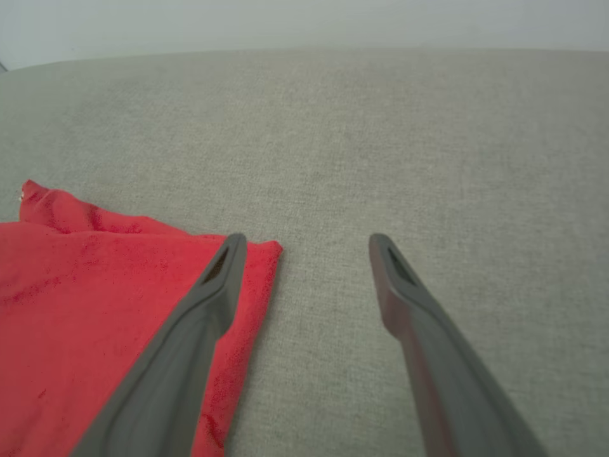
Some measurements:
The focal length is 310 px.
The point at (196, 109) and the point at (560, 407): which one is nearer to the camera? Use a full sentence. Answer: Of the point at (196, 109) and the point at (560, 407), the shallower in depth is the point at (560, 407).
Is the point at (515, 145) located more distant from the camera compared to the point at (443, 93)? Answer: no
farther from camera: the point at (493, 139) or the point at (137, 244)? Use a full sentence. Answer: Given the point at (493, 139) and the point at (137, 244), the farther one from the lens is the point at (493, 139).
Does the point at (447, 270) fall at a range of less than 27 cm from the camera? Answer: yes
